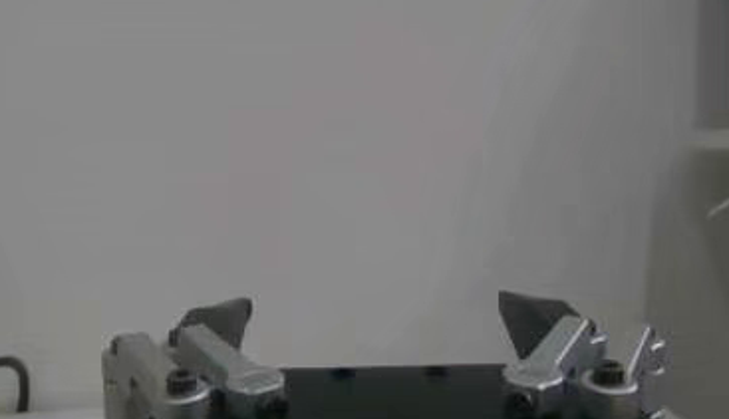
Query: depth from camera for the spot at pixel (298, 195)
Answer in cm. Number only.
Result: 55.7
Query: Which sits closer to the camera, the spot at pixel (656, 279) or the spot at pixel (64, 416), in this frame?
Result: spot at pixel (64, 416)
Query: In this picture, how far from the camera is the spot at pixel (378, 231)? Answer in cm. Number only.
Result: 57.5
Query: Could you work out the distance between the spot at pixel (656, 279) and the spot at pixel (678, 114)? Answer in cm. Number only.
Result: 16.0
